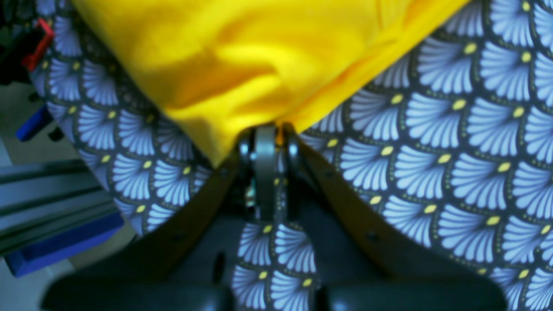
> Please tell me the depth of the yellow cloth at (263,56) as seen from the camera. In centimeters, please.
11.0
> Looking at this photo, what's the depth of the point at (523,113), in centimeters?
11.6
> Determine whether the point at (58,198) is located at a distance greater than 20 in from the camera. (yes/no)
No
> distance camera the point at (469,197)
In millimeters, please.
123
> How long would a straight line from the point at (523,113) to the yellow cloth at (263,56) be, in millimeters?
132
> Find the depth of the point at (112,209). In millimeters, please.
304
